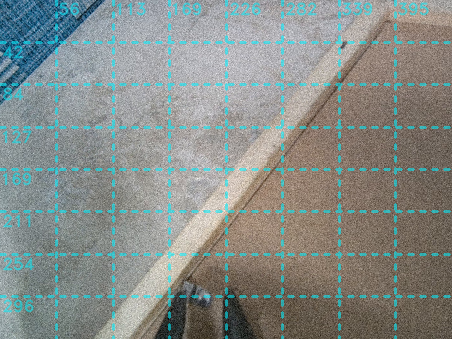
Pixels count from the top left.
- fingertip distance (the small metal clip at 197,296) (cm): 1.4
